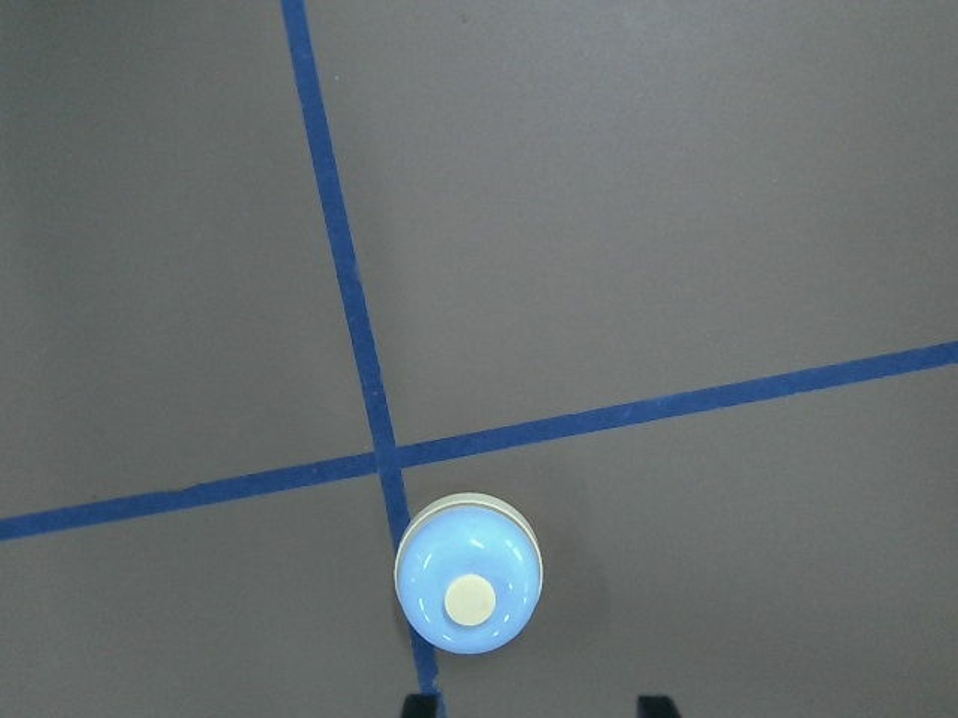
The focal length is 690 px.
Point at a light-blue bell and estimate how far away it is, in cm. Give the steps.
Pixel: (467, 575)
Opposite edges: (467, 494), (467, 652)
Apparent size = 652 - 494 = 158 px
Real size ≈ 6.4 cm
Depth = focal length · real size / apparent size = 690 · 6.4 / 158 = 27.9 cm
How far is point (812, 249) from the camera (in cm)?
30.9
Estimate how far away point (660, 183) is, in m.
0.308
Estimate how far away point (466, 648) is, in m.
0.281
